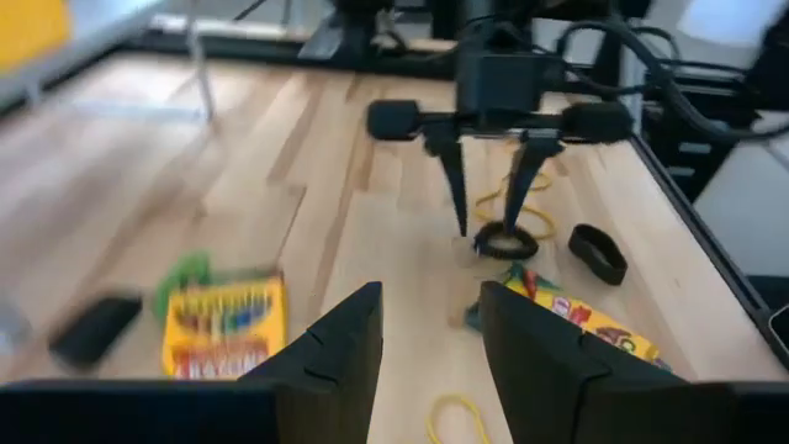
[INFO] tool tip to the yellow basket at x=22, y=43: 288 millimetres
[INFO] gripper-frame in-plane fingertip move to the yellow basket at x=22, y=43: 230 millimetres left and 76 millimetres up
